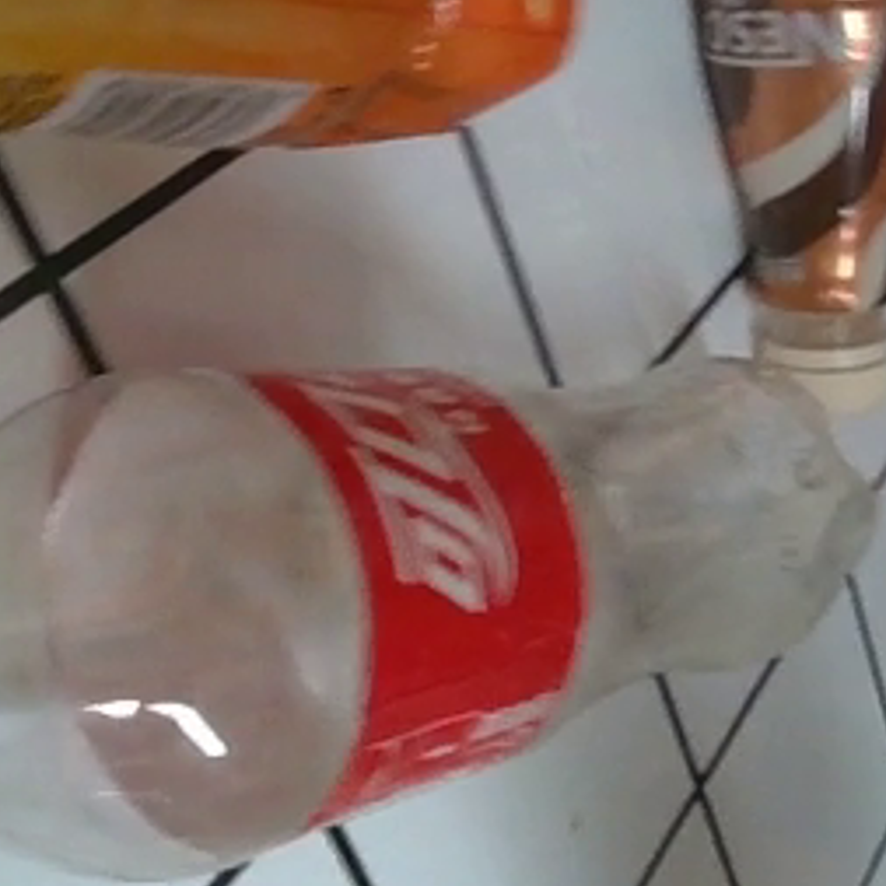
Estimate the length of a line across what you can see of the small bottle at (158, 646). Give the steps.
True span ≈ 5.7 cm
Opposite edges: (72, 392), (230, 860)
Span in the image = √((230 − 72)² + (860 − 392)²) = 494 px
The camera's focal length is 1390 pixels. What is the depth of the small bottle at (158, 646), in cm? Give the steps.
Depth = focal length × true span ÷ span in the image = 1390 × 5.7 ÷ 494 = 16.0 cm
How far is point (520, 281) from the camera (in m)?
0.286
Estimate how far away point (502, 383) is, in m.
0.281
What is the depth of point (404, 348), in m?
0.259
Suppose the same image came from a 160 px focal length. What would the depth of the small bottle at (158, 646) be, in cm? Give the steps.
Depth = focal length × true span ÷ span in the image = 160 × 5.7 ÷ 494 = 1.8 cm
